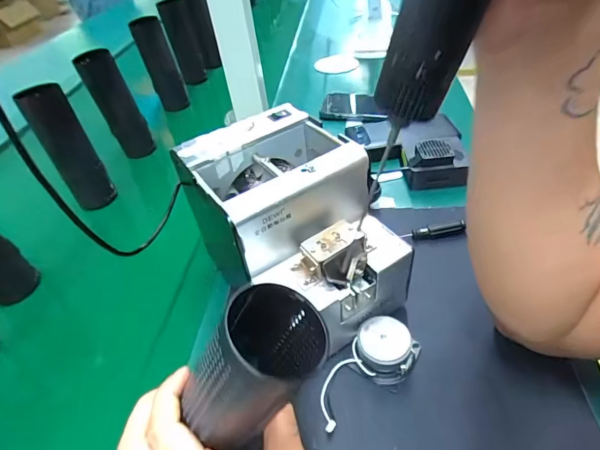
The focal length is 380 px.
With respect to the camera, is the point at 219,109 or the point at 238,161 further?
the point at 219,109

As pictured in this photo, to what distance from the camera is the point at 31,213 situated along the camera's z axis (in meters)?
0.630

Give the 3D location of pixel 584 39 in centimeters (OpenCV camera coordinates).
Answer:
(12.7, -8.3, 17.2)

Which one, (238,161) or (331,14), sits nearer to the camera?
(238,161)

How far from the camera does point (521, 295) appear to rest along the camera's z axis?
25.0 centimetres

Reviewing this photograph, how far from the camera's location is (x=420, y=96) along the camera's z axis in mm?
179

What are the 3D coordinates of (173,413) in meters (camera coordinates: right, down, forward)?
(-0.073, 0.109, 0.222)

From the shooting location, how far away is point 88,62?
1.870 ft

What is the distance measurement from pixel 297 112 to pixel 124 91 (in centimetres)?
39.2

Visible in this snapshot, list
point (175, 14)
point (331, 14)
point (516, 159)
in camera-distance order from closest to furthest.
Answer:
point (516, 159)
point (175, 14)
point (331, 14)

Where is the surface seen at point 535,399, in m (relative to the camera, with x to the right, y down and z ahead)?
(0.187, 0.139, 0.305)

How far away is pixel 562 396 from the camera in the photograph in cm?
30.2

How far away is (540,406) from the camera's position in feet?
0.991

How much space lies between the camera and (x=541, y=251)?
23.6 cm

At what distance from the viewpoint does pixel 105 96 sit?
0.608 meters

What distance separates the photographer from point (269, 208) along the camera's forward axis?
0.277 meters

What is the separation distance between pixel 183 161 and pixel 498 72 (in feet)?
0.778

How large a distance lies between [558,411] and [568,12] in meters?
0.283

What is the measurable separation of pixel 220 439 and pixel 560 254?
0.230m

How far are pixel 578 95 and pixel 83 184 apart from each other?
57.6cm

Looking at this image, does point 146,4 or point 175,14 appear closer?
point 175,14

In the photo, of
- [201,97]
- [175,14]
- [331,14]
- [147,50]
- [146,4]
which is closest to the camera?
[147,50]

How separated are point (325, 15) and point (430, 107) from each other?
117.8 cm
